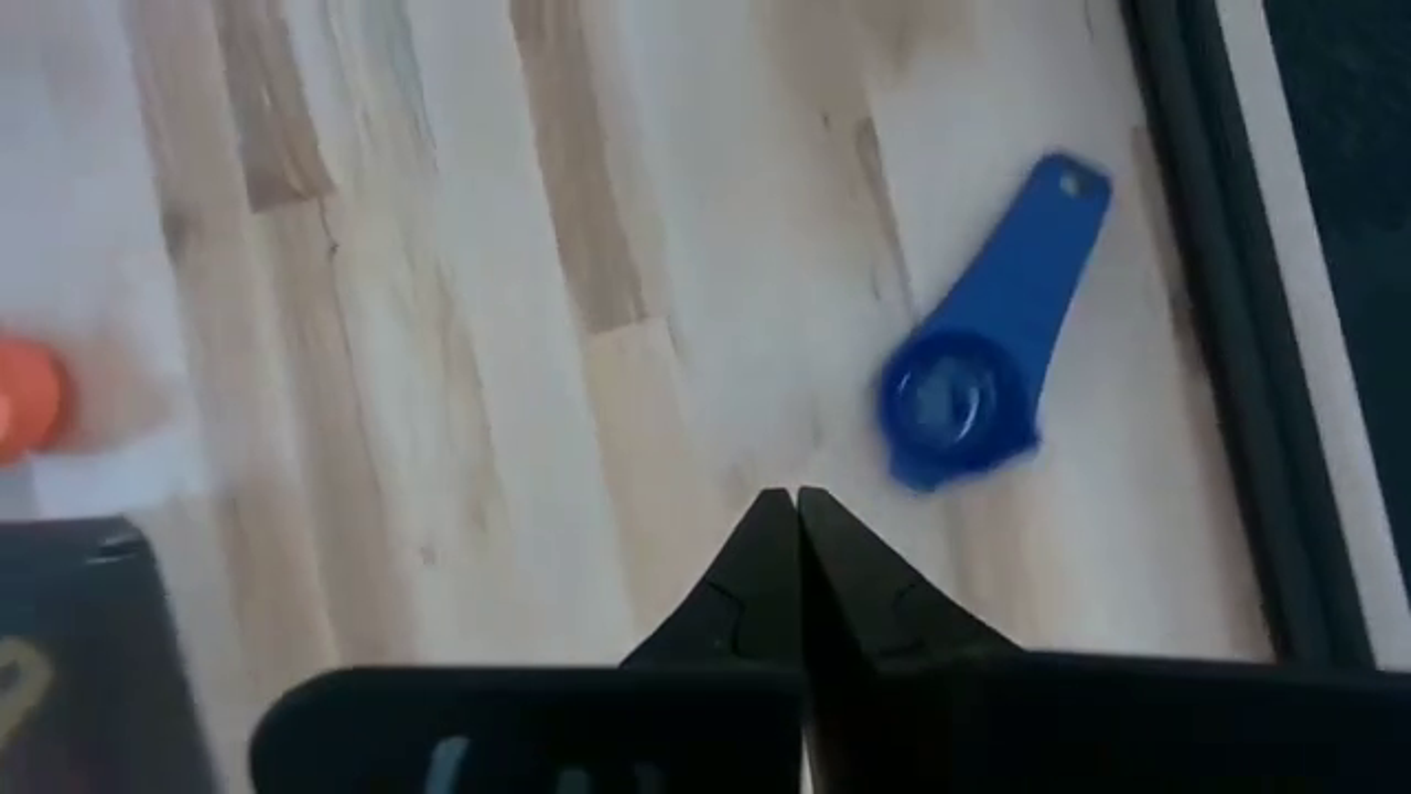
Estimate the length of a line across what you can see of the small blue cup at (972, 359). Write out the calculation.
Actual span ≈ 12.3 cm
Edges: (933, 487), (1030, 171)
Apparent span = sqrt((1030 - 933)^2 + (487 - 171)^2) = 331 px
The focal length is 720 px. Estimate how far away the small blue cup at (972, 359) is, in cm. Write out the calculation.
Distance from the camera = focal length * actual span / apparent span = 720 * 12.3 / 331 = 26.8 cm
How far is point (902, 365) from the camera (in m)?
0.257
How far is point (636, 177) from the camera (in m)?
0.286
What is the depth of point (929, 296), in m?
0.269
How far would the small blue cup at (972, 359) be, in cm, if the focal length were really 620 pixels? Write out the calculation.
Distance from the camera = focal length * actual span / apparent span = 620 * 12.3 / 331 = 23.0 cm
